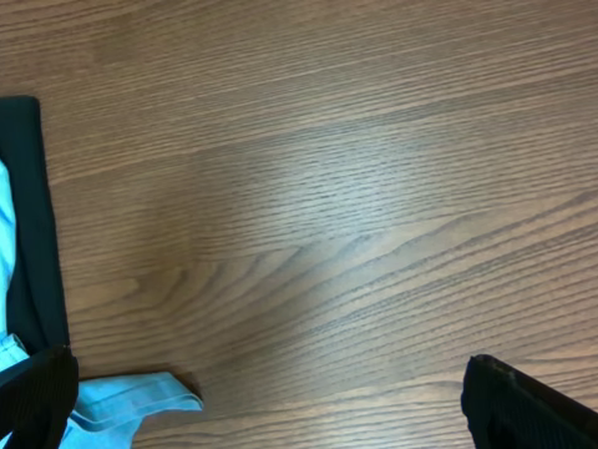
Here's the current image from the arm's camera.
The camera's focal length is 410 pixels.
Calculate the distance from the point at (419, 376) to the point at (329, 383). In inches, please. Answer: 2.8
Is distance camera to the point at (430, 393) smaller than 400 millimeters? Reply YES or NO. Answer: YES.
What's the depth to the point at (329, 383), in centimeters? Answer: 32.3
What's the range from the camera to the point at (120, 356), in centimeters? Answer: 31.4
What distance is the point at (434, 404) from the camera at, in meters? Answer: 0.327
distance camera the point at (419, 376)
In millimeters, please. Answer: 327
